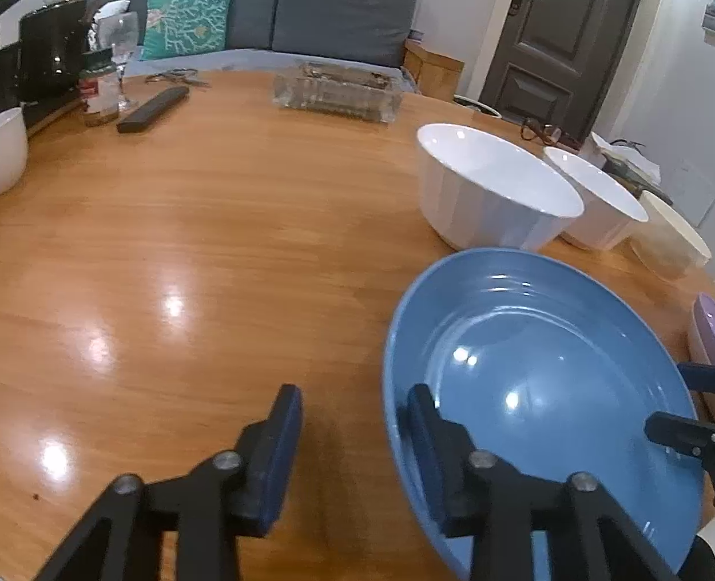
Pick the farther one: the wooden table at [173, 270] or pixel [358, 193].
pixel [358, 193]
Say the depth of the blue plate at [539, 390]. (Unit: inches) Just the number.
6.0
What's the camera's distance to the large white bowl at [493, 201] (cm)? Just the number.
16.3
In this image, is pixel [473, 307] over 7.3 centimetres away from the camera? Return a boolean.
True
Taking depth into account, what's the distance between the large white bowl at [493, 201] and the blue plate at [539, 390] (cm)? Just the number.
9.7
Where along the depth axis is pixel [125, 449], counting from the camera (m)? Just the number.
0.097
